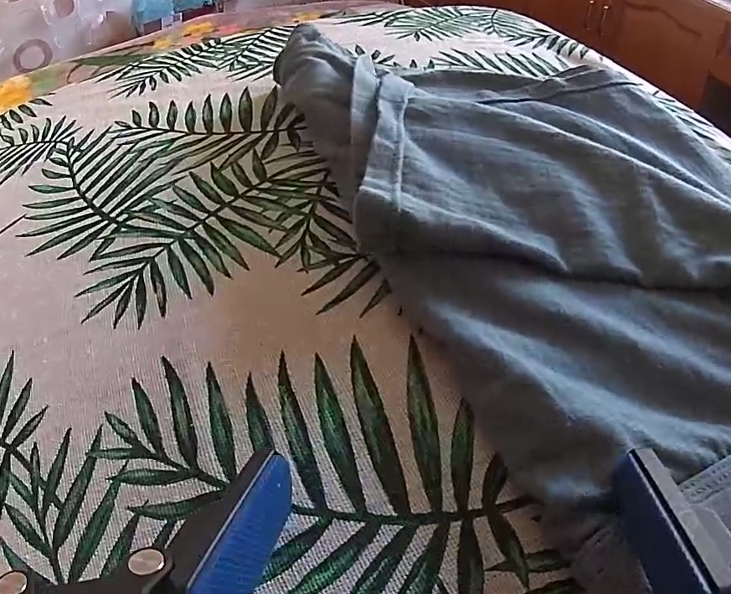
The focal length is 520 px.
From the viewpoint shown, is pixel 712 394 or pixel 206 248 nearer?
pixel 712 394

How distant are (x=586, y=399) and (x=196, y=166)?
0.631 feet

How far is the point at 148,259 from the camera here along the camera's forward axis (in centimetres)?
18.5

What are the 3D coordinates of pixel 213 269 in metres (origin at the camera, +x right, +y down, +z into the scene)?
(-0.055, -0.010, 0.180)

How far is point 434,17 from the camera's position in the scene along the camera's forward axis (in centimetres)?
38.5

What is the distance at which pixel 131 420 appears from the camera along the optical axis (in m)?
0.139

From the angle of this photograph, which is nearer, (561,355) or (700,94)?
(561,355)

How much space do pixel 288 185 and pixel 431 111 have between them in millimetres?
68

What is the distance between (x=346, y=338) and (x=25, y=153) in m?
0.245

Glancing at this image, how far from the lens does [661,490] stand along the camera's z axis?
0.266 ft

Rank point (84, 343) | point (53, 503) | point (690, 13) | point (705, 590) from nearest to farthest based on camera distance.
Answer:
point (705, 590) < point (53, 503) < point (84, 343) < point (690, 13)

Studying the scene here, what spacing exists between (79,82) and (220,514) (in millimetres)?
359

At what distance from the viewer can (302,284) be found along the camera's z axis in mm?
174

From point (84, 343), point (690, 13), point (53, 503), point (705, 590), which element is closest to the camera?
point (705, 590)

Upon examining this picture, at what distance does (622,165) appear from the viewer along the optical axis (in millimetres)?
184

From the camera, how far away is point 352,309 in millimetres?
166

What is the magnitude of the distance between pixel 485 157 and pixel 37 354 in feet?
0.591

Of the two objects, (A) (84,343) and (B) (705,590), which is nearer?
(B) (705,590)

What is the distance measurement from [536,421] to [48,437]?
14.3 centimetres

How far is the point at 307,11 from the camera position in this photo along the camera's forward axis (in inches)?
48.83

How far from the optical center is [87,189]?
22.0 centimetres

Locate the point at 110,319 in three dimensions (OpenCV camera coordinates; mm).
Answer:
(-90, 7, 165)

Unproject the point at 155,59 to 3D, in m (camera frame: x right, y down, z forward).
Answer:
(-0.160, -0.173, 0.332)
